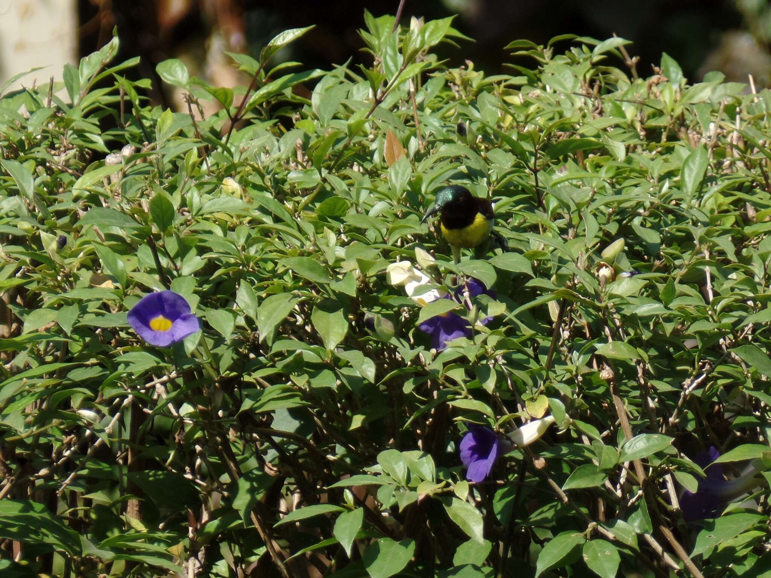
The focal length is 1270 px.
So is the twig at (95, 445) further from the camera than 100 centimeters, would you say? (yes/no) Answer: No
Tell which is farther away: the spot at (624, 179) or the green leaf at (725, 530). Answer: My answer is the spot at (624, 179).
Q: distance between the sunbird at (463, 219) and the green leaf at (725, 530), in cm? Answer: 24.2 centimeters or so.
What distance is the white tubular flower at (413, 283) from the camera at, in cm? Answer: Somewhere near 76.9 centimeters.
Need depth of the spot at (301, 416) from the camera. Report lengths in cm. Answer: I'd estimate 83.8 centimeters.
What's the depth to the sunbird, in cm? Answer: The sunbird sits about 79.5 centimeters away.
